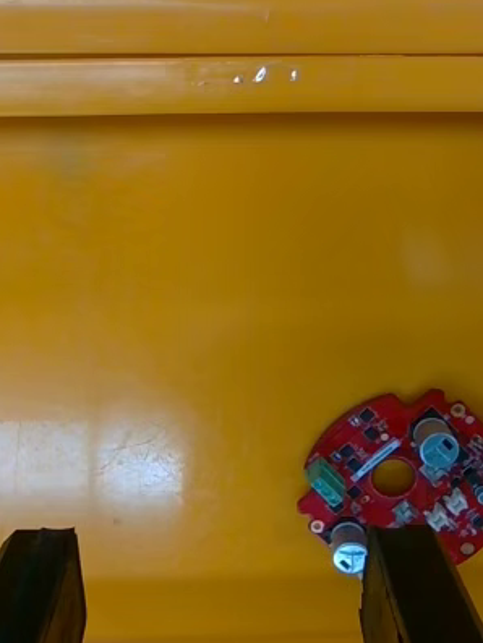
Operator: Is pixel column 336, row 522 further away from the camera than pixel column 106, row 264? (Y/N)
Robot: Y
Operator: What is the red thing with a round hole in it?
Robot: It is a circuit board with electronic components on it.
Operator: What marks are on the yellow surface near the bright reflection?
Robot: There are thin, dark scratches on it.
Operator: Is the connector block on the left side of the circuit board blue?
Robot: No, that connector block is green.
Operator: Which of these is closer to the viewer: the spot seen at column 179, row 277 or pixel column 464, row 42?
Robot: Pixel column 464, row 42
